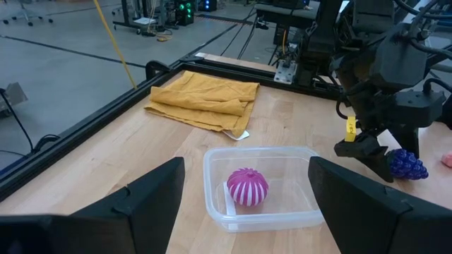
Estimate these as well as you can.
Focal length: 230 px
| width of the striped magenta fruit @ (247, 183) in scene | 5.0 centimetres. |
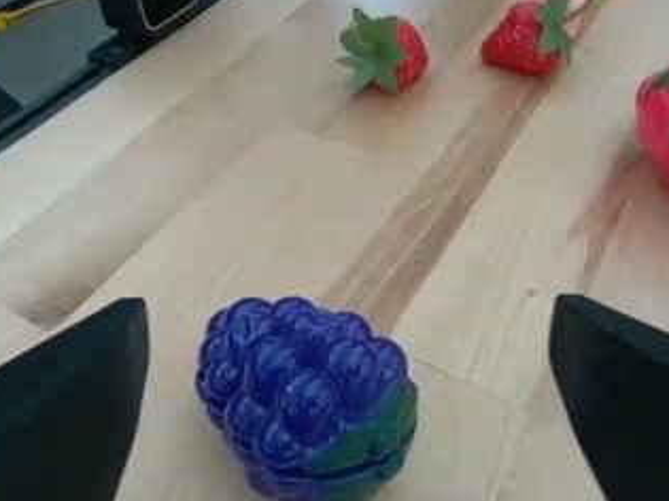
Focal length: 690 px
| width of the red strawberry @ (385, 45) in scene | 3.7 centimetres. |
